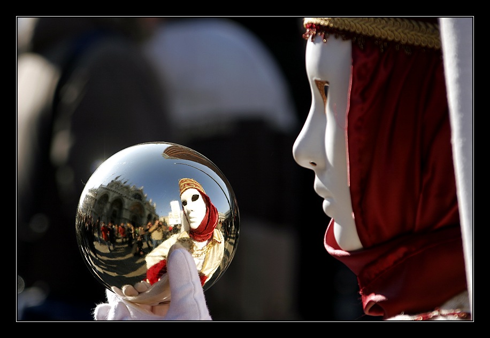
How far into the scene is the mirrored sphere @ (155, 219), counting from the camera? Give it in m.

Around 0.726m.

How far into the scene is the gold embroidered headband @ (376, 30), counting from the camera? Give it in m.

Around 0.809m.

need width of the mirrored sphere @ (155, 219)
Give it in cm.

I'd say 13.5cm.

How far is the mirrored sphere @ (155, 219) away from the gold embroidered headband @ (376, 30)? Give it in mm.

~273mm

